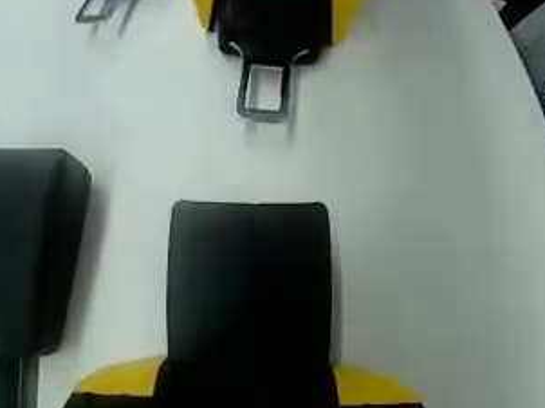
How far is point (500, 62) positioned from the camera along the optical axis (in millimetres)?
185

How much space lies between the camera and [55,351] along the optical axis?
0.378 ft

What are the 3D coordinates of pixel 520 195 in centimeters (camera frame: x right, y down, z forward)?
(11.9, -0.2, 15.5)

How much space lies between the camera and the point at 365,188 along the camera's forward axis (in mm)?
149

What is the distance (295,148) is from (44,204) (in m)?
0.098

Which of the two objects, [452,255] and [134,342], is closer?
[134,342]

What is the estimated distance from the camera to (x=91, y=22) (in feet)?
0.552

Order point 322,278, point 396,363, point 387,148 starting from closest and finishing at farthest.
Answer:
point 322,278, point 396,363, point 387,148

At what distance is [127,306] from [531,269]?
0.557 feet

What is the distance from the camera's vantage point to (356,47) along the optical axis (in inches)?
6.91

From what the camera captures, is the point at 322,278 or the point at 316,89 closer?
the point at 322,278

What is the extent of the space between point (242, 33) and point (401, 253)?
112 millimetres

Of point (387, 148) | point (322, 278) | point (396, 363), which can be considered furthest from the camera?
point (387, 148)

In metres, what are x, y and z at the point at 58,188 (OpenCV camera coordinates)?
(-0.075, -0.005, 0.119)

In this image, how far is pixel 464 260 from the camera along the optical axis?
0.142 meters

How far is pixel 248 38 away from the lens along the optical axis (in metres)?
0.152

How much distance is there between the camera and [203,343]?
3.92 inches

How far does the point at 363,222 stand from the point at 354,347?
0.047m

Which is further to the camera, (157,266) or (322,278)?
(157,266)

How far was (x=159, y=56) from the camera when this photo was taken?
16.4 centimetres

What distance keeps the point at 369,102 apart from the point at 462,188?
57mm

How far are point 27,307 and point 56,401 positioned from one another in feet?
0.127

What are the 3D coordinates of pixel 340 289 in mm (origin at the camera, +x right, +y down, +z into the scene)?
(25, 31, 135)
